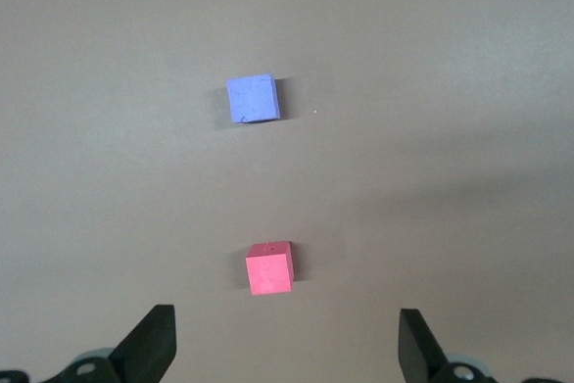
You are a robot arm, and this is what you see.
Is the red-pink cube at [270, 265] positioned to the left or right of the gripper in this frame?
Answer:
left
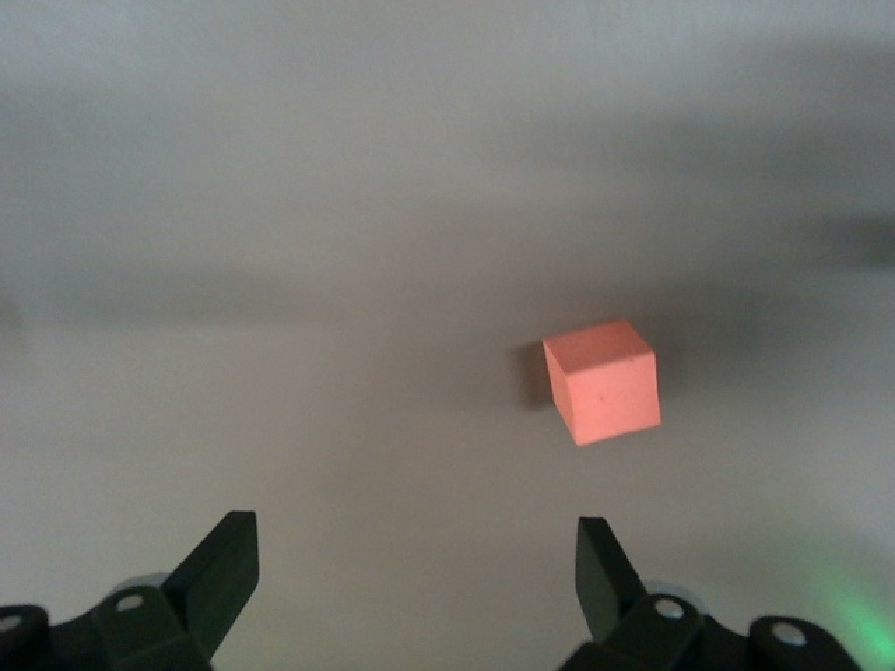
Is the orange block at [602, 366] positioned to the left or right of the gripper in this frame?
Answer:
right
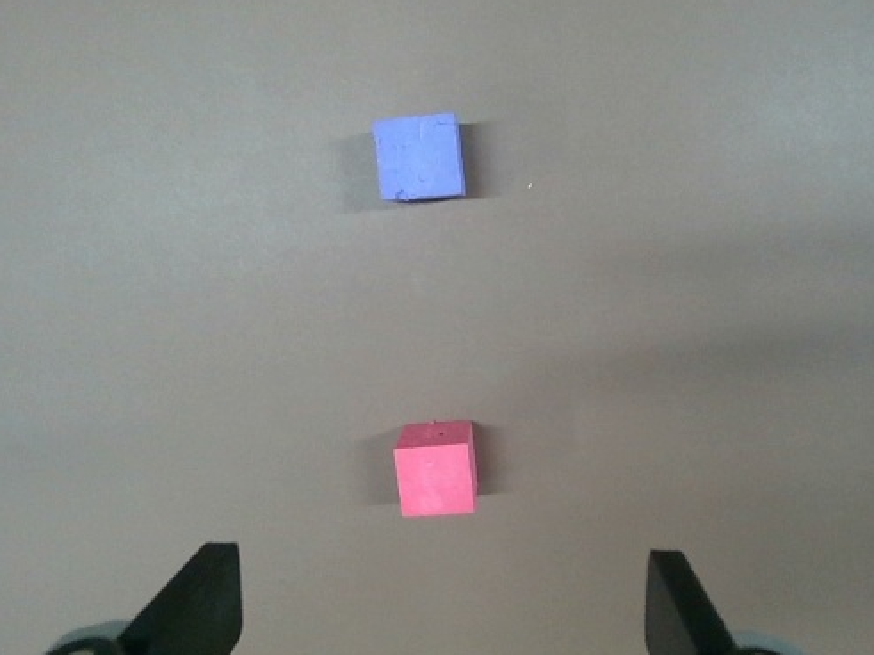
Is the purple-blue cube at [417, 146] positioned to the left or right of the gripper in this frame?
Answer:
left
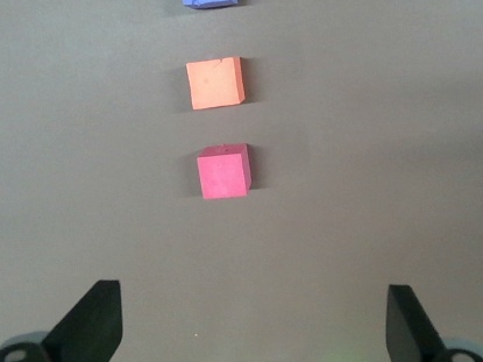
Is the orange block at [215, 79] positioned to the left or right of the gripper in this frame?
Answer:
left
